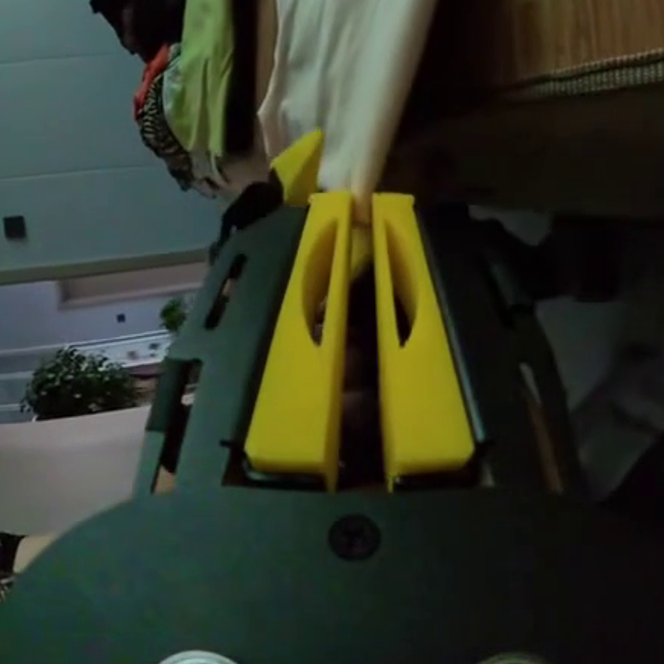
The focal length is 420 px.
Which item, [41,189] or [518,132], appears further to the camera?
[41,189]

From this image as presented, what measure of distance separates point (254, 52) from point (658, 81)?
566 millimetres

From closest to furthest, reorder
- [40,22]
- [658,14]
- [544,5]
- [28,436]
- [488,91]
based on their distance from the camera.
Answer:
[658,14] → [544,5] → [488,91] → [40,22] → [28,436]

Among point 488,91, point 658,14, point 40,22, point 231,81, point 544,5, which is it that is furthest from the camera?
point 40,22

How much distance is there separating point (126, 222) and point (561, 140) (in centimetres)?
208.2

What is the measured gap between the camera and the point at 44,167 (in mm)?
1653

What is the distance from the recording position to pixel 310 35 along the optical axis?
0.29 meters

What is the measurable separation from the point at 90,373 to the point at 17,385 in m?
1.86

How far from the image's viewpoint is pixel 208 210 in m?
2.01

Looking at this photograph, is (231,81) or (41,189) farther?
(41,189)

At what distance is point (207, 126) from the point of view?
2.213ft

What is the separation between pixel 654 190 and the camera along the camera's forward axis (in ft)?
0.49

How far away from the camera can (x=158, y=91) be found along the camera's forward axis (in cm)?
85.1

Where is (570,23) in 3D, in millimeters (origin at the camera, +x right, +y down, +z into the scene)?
(93, -113, 116)

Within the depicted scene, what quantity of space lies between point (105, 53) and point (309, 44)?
1.98 meters

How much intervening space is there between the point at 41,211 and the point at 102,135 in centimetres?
46.7

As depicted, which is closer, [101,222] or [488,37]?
[488,37]

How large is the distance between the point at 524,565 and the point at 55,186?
87.59 inches

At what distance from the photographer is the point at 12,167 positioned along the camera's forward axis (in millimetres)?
1592

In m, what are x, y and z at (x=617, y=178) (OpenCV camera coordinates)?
(0.133, -0.064, 0.159)

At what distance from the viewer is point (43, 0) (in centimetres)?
137.4

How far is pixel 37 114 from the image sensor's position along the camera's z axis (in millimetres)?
1561

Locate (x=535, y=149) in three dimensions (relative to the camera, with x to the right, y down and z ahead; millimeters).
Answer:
(101, -86, 179)
